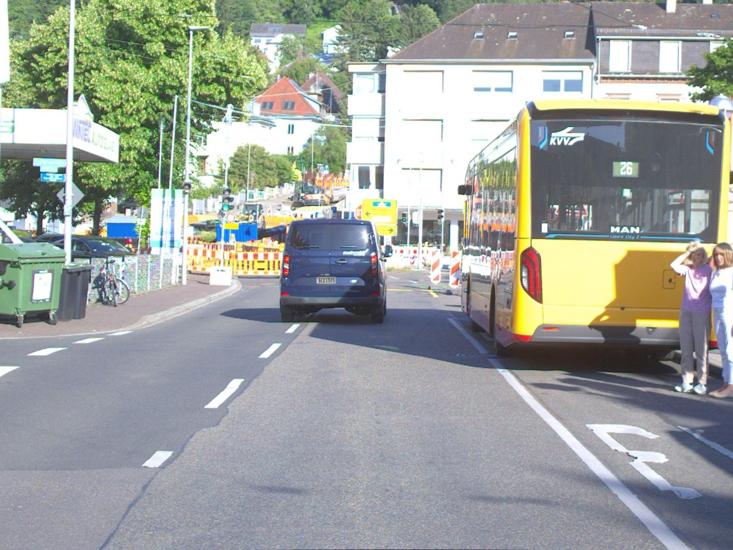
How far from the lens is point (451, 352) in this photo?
22.2 meters

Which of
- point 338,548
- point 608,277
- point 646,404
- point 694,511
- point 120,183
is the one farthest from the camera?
point 120,183

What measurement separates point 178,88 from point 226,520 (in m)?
54.3

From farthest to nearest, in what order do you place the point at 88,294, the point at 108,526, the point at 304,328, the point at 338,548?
the point at 88,294
the point at 304,328
the point at 108,526
the point at 338,548

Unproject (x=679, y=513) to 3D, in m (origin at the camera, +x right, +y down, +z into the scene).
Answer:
(1.87, 1.41, 9.34)

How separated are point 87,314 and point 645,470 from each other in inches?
783

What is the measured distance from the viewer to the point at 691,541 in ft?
27.7

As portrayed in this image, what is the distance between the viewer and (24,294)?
27.9m

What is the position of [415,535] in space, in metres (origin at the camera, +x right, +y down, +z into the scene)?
(0.26, 1.39, 8.45)

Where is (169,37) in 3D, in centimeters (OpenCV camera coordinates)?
(-766, -915, 6102)

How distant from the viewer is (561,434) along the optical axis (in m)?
12.9

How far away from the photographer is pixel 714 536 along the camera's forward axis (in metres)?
8.65

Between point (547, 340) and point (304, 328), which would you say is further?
point (304, 328)

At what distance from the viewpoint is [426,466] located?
11.1 meters

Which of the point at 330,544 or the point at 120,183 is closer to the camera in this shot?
the point at 330,544

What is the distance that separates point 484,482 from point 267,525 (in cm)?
201

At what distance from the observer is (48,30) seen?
6012 centimetres

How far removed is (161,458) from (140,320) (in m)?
19.1

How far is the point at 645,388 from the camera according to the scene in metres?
17.4

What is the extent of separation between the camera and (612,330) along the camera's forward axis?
18.0m

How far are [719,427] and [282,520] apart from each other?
5915 mm

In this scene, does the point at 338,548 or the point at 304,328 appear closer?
the point at 338,548

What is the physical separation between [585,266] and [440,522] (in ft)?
31.7
